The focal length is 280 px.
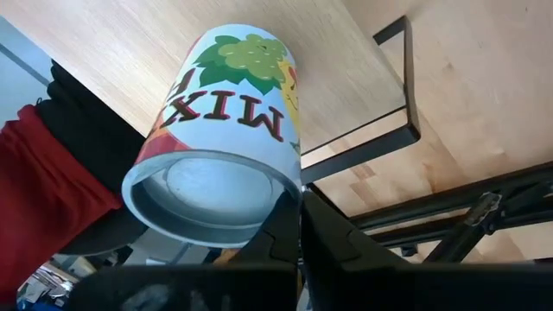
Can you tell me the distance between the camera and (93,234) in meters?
0.691

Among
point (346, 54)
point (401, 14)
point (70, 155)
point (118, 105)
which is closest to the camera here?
point (346, 54)

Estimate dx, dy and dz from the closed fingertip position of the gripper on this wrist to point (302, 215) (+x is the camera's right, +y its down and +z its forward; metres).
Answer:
(-0.002, -0.001, -0.023)

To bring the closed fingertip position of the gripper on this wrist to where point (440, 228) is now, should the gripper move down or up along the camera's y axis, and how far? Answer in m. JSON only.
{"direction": "down", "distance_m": 0.081}

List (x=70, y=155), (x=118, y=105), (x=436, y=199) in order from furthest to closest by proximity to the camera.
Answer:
(x=70, y=155) → (x=436, y=199) → (x=118, y=105)

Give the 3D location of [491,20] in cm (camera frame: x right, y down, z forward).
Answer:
(18.3, -11.6, 23.5)

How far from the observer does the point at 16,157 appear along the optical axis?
1.765ft

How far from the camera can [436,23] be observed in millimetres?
249

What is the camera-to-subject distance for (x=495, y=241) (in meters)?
0.393

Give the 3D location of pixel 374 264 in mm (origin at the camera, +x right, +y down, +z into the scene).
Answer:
(20, 21, 55)

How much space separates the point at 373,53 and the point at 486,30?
17.2 centimetres

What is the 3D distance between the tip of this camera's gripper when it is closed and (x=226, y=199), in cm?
3.3

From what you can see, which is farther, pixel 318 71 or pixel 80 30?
pixel 80 30

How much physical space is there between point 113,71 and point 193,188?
147 millimetres

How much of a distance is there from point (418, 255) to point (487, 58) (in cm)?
32.7

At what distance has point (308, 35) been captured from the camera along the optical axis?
150 millimetres

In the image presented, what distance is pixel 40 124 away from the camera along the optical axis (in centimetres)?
55.1

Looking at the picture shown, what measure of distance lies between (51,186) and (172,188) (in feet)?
2.049

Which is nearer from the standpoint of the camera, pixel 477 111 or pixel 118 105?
pixel 118 105

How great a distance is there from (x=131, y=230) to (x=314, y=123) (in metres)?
0.683

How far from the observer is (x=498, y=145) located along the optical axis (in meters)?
0.305

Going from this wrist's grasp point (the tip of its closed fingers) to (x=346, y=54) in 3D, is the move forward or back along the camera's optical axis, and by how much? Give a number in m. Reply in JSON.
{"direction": "forward", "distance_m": 0.042}

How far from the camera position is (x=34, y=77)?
1652 mm

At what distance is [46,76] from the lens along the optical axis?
5.302 ft

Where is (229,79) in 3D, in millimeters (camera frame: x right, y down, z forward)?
(-18, -30, 109)

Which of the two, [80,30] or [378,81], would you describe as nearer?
[378,81]

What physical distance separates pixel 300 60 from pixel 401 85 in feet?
0.192
